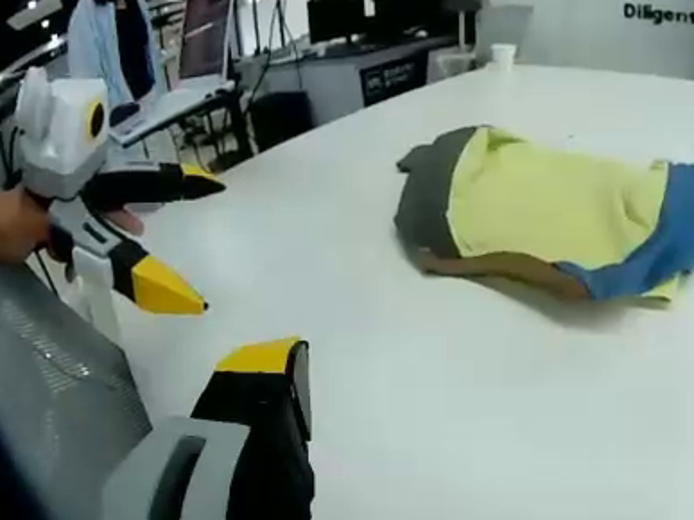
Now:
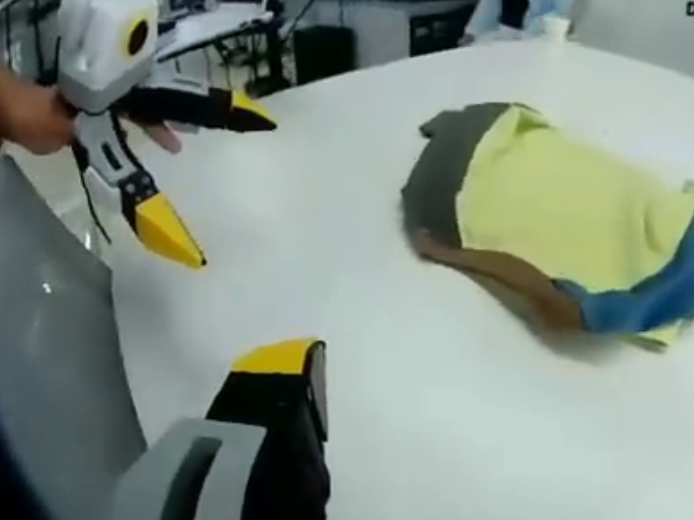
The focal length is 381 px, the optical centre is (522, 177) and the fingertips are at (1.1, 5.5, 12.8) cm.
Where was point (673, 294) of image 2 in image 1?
[665, 257]
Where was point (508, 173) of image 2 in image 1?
[488, 187]
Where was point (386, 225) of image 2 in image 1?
[385, 252]
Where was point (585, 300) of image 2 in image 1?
[586, 276]
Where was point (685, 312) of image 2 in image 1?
[680, 269]
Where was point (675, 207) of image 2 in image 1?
[648, 184]
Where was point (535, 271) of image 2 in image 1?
[534, 260]
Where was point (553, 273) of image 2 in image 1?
[550, 258]
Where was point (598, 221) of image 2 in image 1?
[581, 211]
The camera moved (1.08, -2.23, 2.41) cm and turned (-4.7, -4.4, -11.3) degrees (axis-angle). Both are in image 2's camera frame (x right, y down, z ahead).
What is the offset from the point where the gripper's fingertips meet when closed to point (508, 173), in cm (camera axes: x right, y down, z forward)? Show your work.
Match in image 1: (488, 187)
Lens distortion: small
Corrected for the turn = (488, 187) rotated by (4.7, 4.4, 11.3) degrees = (519, 152)
Shift in y = 152 - 173 = -21 px
Pixels from centre = 152 - 177 = -25 px
Depth = (focal length * move down - pixels from centre * move ahead) / shift = (381 * (-2.23) - (-25) * 2.41) / (-21) = (-849.63 - (-60.25)) / (-21) = -789.38 / (-21) = 37.6 cm
Right of the camera = (x - centre x) * depth / focal length = (508 - 522) * 37.6 / 381 = -1.4 cm
Down from the camera = (y - centre y) * depth / focal length = (173 - 177) * 37.6 / 381 = -0.4 cm
Offset = (right, down, depth) - fingertips = (-1.4, -0.4, 37.6) - (1.1, 5.5, 12.8) = (-2.5, -5.9, 24.8) cm
Between the fingers? no
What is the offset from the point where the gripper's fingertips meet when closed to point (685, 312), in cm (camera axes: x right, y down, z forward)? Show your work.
Match in image 1: (680, 269)
Lens distortion: too large to triangulate
Depth ~ 23.1 cm
Right of the camera ~ 11.1 cm
Down from the camera ~ 9.2 cm
Offset = (right, down, depth) - fingertips = (11.1, 9.2, 23.1) - (1.1, 5.5, 12.8) = (10.0, 3.7, 10.3) cm
Between the fingers? no
